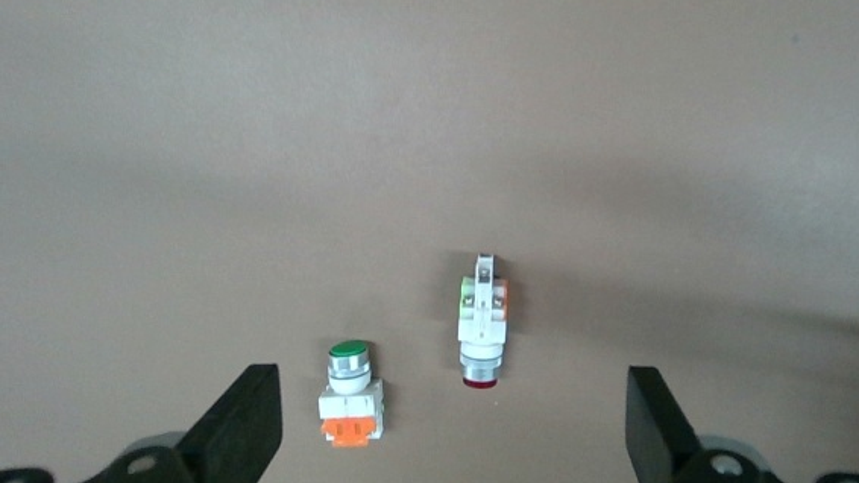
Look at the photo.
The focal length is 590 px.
Tool tip moves 470 mm along its heading. Still short of the button afterwards?
Answer:
No.
how far from the green cap are the gripper tips right now
Answer:
Close to 252 mm.
lateral delta fingertips to the button
Answer:
Best guess: 4 mm to the right.
